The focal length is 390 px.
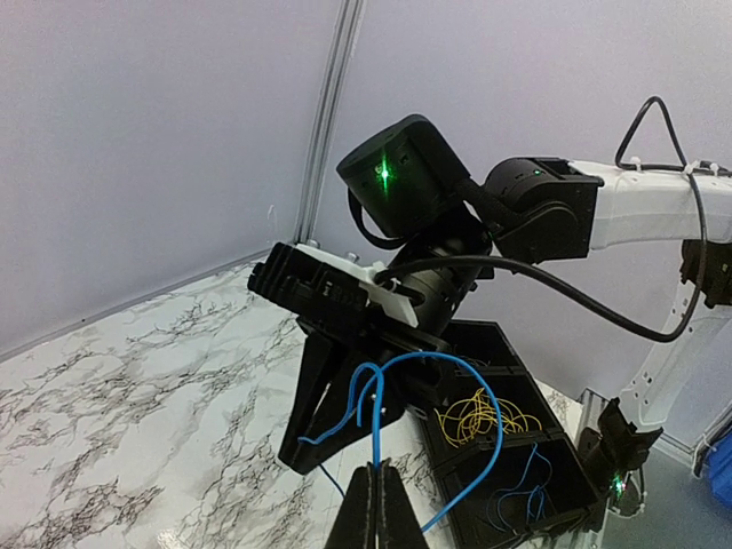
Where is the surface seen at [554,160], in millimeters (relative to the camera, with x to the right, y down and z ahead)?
(136, -92, 260)

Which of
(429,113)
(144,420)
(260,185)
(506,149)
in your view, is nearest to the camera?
(144,420)

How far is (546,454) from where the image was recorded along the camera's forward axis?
17.39 inches

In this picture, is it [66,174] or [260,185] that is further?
[260,185]

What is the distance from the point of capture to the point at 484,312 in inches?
29.07

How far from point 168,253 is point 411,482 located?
1.806ft

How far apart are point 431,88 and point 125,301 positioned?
676mm

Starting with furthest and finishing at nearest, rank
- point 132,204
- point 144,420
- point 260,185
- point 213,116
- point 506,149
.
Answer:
point 260,185, point 506,149, point 213,116, point 132,204, point 144,420

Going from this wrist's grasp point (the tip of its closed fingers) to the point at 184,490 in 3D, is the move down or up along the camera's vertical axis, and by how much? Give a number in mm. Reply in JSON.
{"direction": "down", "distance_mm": 175}

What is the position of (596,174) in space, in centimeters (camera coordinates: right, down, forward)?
(16.0, -7.7, 23.8)

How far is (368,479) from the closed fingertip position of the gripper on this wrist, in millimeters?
13

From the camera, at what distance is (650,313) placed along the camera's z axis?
0.553m

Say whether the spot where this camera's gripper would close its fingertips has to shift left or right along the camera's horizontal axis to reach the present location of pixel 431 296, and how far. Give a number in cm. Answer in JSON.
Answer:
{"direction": "right", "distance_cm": 3.5}

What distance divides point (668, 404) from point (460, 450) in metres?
0.262

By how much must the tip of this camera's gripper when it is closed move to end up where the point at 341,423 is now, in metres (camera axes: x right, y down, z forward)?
(-0.018, 0.023, 0.106)

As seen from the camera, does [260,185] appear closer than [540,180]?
No

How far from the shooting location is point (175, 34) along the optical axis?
17.30 inches

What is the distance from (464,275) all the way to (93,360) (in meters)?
0.521

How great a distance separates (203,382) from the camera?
1.596 ft

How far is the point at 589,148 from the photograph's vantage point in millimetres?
539

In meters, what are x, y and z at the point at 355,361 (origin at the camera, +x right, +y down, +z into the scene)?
(-0.010, 0.043, 0.204)

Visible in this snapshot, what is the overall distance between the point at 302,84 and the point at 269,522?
0.745 m

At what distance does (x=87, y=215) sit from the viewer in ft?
1.527

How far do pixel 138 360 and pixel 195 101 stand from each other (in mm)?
412

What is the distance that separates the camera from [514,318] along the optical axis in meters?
0.706

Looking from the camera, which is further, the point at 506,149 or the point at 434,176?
the point at 506,149

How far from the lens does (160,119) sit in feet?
1.634
